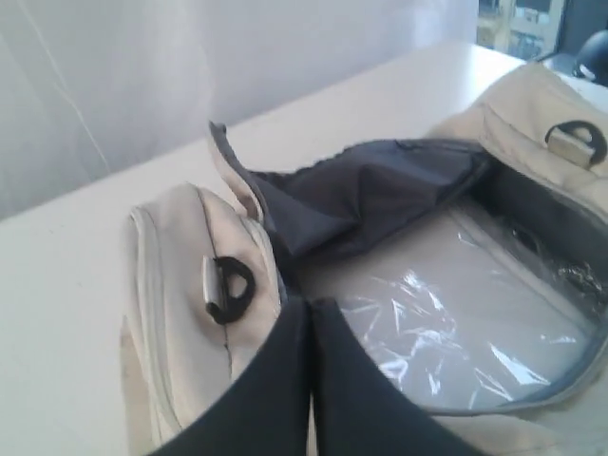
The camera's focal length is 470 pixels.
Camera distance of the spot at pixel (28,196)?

28.2 in

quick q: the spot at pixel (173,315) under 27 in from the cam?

yes

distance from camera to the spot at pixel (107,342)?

19.3 in

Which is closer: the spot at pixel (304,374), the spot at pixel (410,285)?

the spot at pixel (304,374)

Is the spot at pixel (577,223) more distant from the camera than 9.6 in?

yes

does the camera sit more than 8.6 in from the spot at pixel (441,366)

yes

